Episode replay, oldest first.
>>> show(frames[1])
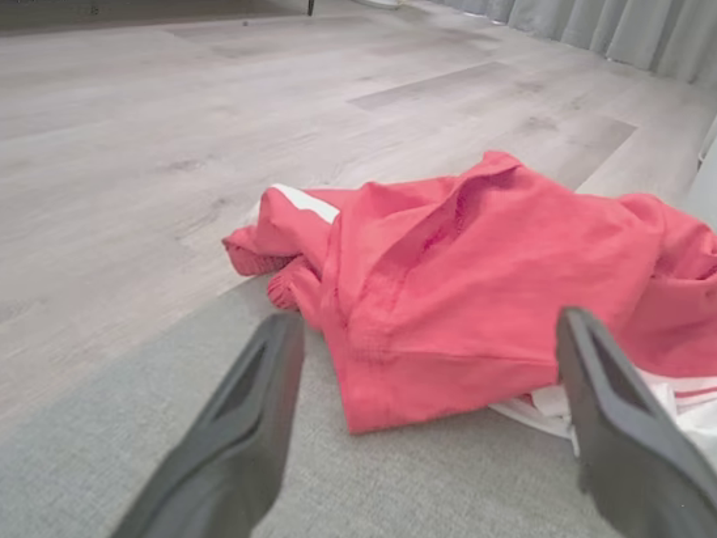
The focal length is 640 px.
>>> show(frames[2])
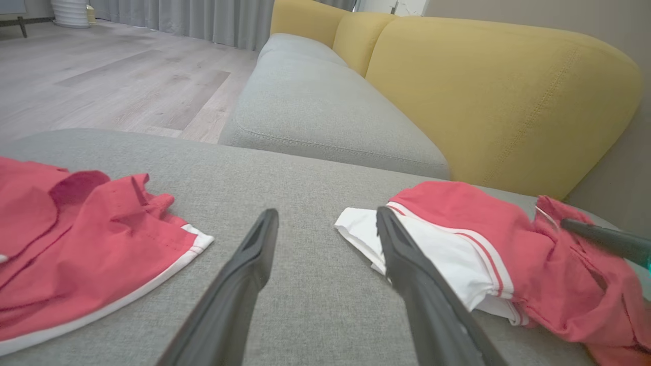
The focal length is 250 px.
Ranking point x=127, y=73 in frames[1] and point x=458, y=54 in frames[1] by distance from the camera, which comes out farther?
point x=458, y=54 in frames[1]
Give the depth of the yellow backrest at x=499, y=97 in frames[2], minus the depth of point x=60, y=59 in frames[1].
-47.2 inches
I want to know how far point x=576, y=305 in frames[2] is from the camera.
roughly 7.3 inches
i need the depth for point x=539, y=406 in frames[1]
roughly 10.8 inches
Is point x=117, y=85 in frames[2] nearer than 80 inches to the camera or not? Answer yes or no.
yes
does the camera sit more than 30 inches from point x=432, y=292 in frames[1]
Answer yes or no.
no
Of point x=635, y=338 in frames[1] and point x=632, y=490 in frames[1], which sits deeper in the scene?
point x=635, y=338 in frames[1]
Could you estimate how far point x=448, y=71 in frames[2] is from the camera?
roughly 29.4 inches
